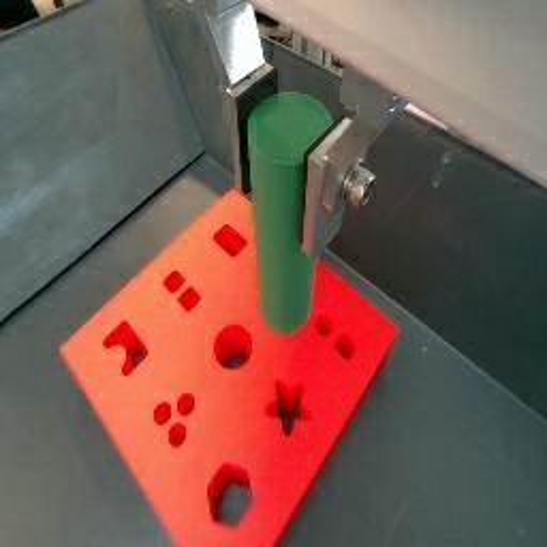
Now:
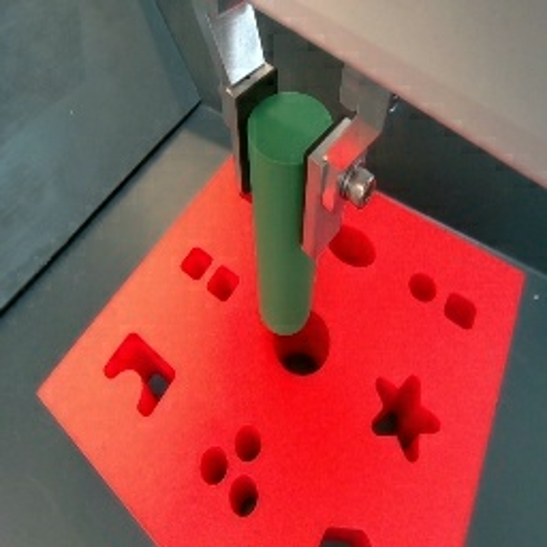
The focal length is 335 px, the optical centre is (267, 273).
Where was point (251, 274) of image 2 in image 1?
[209, 296]
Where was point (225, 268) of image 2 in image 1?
[192, 289]
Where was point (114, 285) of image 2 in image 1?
[120, 285]
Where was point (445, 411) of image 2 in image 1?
[316, 409]
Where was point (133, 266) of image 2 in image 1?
[135, 273]
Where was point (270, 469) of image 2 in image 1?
[196, 422]
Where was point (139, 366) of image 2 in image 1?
[126, 343]
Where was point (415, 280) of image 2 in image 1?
[320, 320]
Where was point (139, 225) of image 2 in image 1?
[144, 243]
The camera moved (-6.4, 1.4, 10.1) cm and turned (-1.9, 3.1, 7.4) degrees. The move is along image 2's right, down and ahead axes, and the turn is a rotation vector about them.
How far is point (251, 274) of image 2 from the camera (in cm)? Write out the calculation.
In image 1: (209, 296)
Lens distortion: small, but non-square pixels can throw off triangulation
Estimated depth ≈ 23.3 cm
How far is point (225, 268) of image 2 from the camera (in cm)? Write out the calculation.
In image 1: (192, 289)
Lens distortion: small
With the camera's turn undone = (192, 289) rotated by (1.9, -3.1, -7.4) degrees = (175, 289)
Disparity in x = 175 - 225 = -50 px
Pixels from centre = 175 - 267 = -92 px
Depth = (focal length · move right - pixels from centre · move ahead) / disparity = (335 · (-6.4) - (-92) · 10.1) / (-50) = (-2144 - (-929.2)) / (-50) = -1214.8 / (-50) = 24.3 cm
